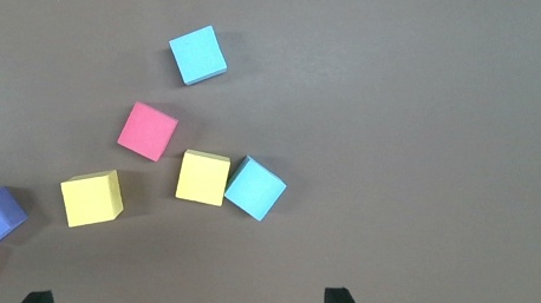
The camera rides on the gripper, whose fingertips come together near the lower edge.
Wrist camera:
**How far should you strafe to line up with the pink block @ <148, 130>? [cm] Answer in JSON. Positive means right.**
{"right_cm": -7.9}

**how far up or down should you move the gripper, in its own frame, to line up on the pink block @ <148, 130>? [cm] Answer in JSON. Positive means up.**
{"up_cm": 1.0}

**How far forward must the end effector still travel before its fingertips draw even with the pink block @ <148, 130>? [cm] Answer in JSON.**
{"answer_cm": 44.2}

